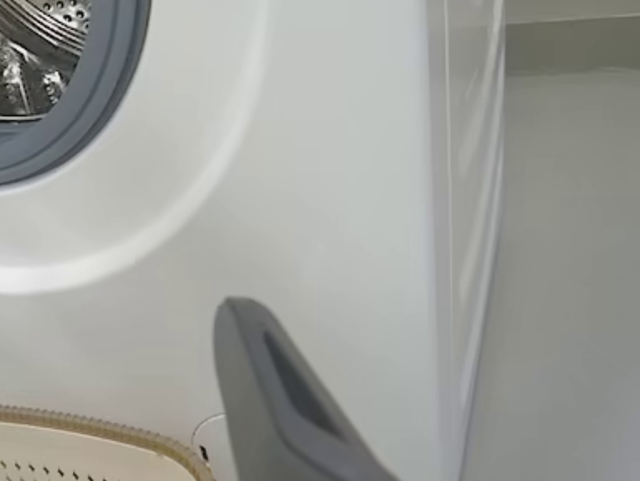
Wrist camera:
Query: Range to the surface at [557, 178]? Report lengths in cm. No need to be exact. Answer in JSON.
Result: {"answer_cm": 98}
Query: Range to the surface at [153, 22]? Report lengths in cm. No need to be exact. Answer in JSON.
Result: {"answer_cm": 42}
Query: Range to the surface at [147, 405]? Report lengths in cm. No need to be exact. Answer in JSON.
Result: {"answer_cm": 58}
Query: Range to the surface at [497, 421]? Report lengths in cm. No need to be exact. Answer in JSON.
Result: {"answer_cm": 71}
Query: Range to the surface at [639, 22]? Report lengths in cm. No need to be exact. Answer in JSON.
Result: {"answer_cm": 111}
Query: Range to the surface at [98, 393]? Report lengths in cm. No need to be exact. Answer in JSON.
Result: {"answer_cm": 58}
